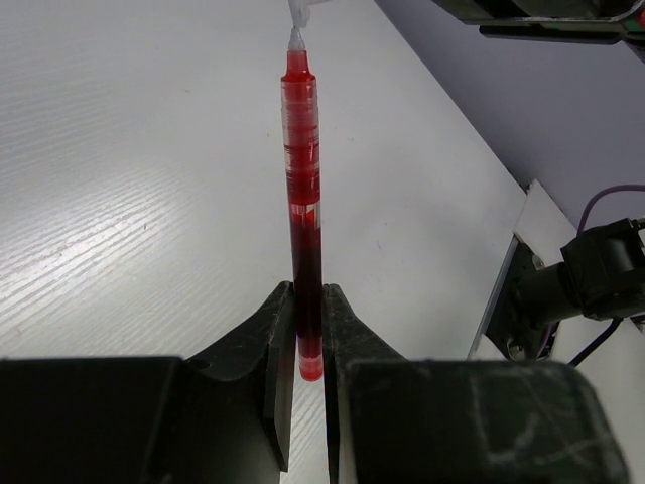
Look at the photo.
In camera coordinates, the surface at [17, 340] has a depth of 19.6cm.
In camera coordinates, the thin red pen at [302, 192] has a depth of 11.2cm.
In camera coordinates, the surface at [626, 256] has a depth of 37.4cm.
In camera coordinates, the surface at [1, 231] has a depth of 21.0cm.
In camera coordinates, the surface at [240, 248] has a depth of 29.1cm.
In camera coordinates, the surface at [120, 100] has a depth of 28.3cm.
